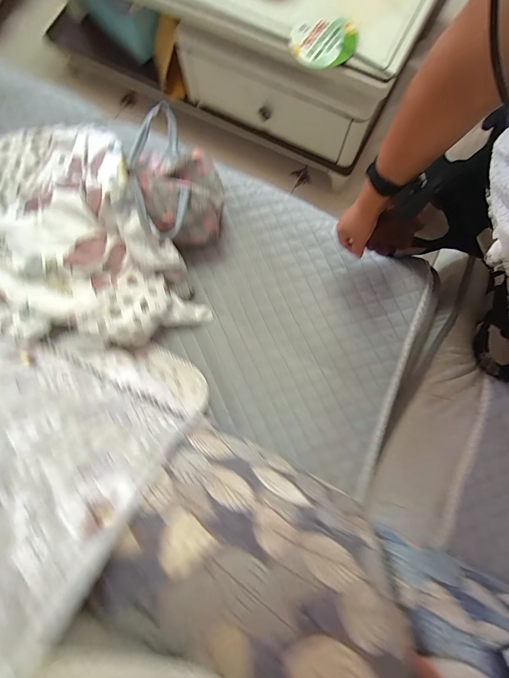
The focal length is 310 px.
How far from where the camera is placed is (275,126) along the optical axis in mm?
1044

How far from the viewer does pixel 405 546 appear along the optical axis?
515 mm

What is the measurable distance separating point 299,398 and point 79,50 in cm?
152.4

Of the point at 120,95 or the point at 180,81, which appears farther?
the point at 120,95

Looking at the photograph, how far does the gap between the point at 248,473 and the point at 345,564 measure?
169 millimetres

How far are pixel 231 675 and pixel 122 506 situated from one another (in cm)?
18.5

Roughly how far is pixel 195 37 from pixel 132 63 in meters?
0.399

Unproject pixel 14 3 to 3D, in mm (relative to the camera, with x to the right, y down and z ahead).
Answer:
(-896, -1253, 1150)

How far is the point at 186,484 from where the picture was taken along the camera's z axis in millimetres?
401

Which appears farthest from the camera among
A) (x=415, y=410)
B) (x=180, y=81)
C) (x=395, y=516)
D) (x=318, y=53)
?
(x=180, y=81)

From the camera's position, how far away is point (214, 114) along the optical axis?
3.559 ft

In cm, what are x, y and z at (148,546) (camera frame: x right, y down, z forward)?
(-11.5, 22.5, 33.5)

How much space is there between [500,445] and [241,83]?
1155mm

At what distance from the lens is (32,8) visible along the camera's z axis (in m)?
1.173

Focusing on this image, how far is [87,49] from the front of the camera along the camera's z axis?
115.8 cm

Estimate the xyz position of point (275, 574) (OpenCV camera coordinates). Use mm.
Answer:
(23, 263, 345)

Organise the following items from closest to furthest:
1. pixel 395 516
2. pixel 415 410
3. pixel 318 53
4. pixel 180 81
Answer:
pixel 395 516 → pixel 415 410 → pixel 318 53 → pixel 180 81

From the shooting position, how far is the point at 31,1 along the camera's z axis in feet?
3.796

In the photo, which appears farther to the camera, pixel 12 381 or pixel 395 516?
pixel 395 516

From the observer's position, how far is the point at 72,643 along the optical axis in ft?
0.771

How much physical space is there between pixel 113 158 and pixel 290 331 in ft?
1.589

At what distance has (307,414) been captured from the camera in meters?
0.639
